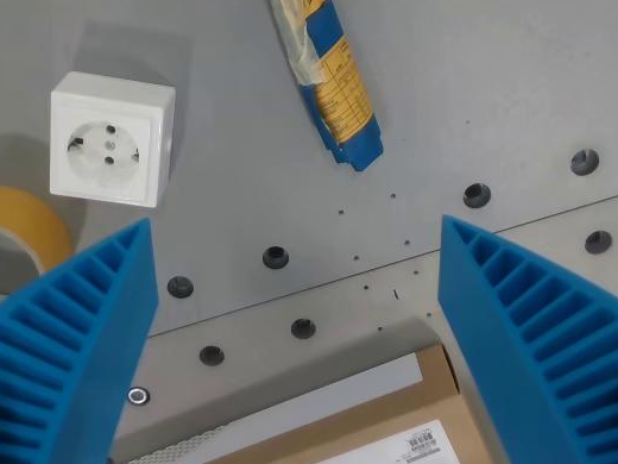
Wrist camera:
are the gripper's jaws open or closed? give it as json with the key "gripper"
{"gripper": "open"}

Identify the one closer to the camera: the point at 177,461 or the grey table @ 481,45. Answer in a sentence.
The grey table @ 481,45 is nearer.

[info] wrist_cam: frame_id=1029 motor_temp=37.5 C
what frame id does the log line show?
the frame id in the log is 1029.

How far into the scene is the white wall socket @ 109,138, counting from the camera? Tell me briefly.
Looks like 41.7 cm.

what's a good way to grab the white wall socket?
grip it by opposite sides

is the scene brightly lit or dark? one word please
bright

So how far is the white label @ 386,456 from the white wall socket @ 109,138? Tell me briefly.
roughly 27.4 cm

